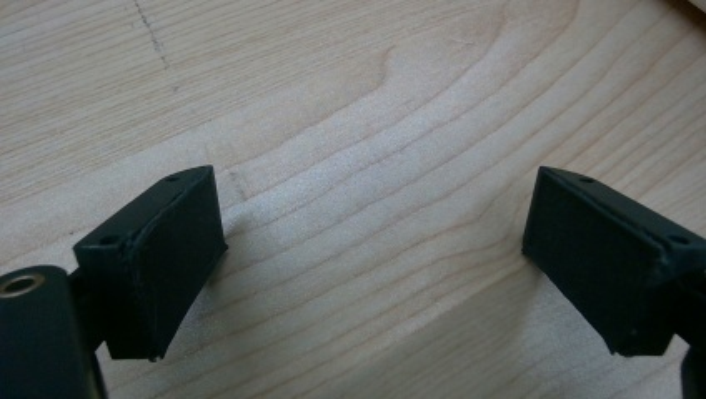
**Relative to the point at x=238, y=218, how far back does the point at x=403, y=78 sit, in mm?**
21 millimetres

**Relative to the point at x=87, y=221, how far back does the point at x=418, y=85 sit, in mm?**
22 millimetres

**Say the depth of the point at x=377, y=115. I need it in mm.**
121 millimetres

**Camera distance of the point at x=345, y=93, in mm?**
124 millimetres

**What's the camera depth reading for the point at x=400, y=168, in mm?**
114 millimetres

